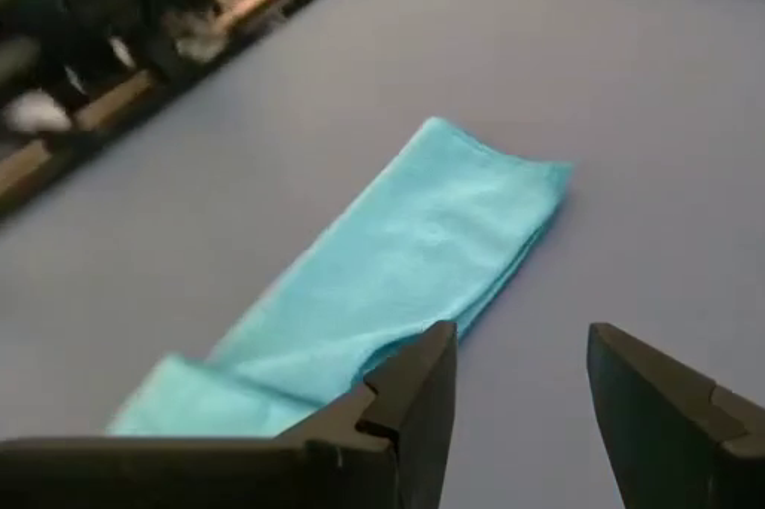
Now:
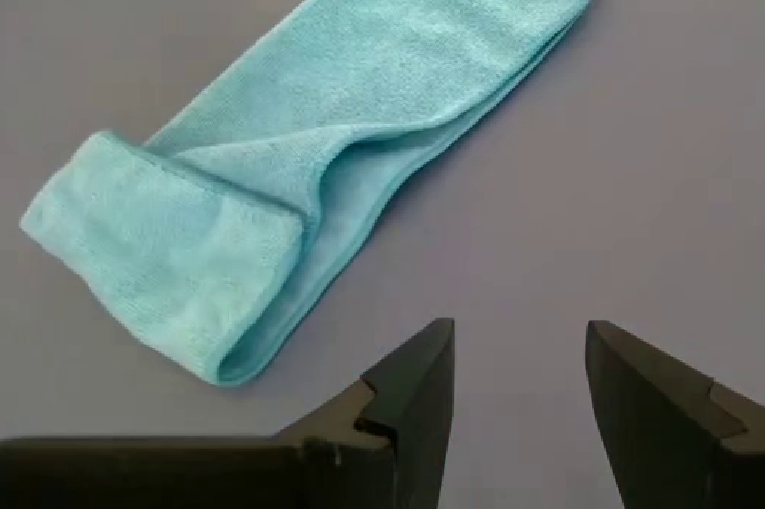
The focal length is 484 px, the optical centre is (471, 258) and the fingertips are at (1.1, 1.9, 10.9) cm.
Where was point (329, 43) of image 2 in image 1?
[353, 259]
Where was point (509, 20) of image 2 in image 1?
[495, 226]
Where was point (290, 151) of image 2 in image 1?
[327, 358]
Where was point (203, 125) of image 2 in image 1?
[253, 339]
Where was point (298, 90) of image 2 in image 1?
[330, 301]
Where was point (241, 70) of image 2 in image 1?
[283, 290]
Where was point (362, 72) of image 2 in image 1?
[382, 279]
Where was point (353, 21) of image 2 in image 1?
[370, 238]
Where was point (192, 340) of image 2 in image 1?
out of view
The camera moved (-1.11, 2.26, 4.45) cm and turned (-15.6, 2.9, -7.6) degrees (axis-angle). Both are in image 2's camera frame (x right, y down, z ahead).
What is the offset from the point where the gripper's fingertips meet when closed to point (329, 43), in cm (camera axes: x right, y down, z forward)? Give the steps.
Match in image 1: (353, 259)
Lens distortion: small
Without the rotation = (353, 259) rotated by (15.6, -2.9, 7.6) degrees = (331, 105)
Parallax in y = 105 - 43 = 62 px
Pixels from centre = 105 - 258 = -153 px
Depth = (focal length * move down - pixels from centre * move ahead) / parallax = (484 * 2.26 - (-153) * 4.45) / 62 = (1093.84 - (-680.85)) / 62 = 1774.69 / 62 = 28.6 cm
Right of the camera = (x - centre x) * depth / focal length = (329 - 471) * 28.6 / 484 = -8.4 cm
Down from the camera = (y - centre y) * depth / focal length = (43 - 258) * 28.6 / 484 = -12.7 cm
From the fingertips = (right, down, depth) - fingertips = (-8.4, -12.7, 28.6) - (1.1, 1.9, 10.9) = (-9.5, -14.6, 17.7) cm
Between the fingers? no
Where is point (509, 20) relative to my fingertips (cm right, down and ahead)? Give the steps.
Match in image 1: (495, 226)
Lens distortion: small
Without the rotation = (495, 226) rotated by (15.6, -2.9, 7.6) degrees = (484, 90)
Parallax in y = 90 - 20 = 70 px
Pixels from centre = 90 - 258 = -168 px
Depth = (focal length * move down - pixels from centre * move ahead) / parallax = (484 * 2.26 - (-168) * 4.45) / 70 = (1093.84 - (-747.6)) / 70 = 1841.44 / 70 = 26.3 cm
Right of the camera: about 2.1 cm
Down from the camera: about -13.1 cm
From the fingertips = (right, down, depth) - fingertips = (2.1, -13.1, 26.3) - (1.1, 1.9, 10.9) = (1.0, -15.0, 15.4) cm
Between the fingers? no
